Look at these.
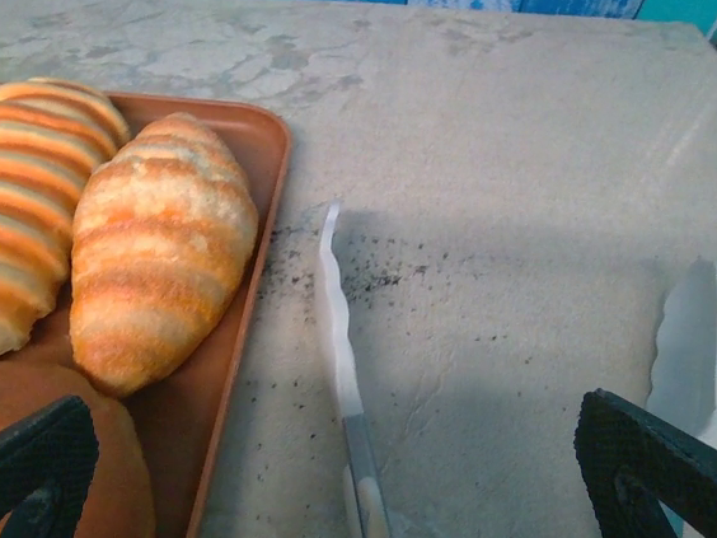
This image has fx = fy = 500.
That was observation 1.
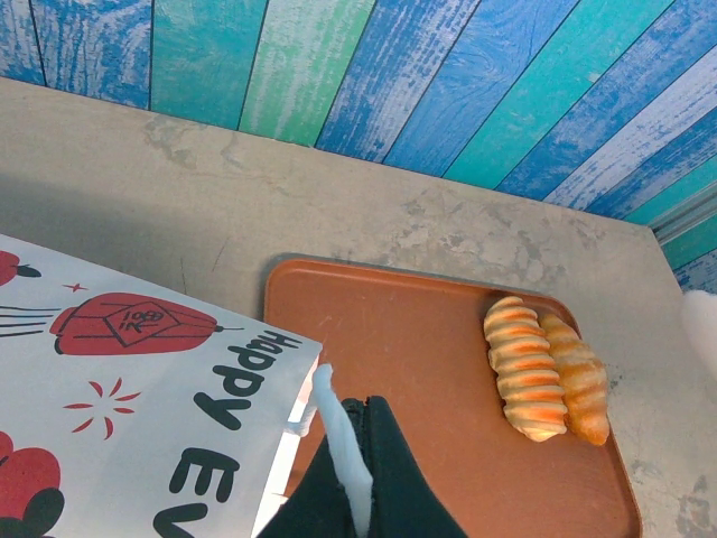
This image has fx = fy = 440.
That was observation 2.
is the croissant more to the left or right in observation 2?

right

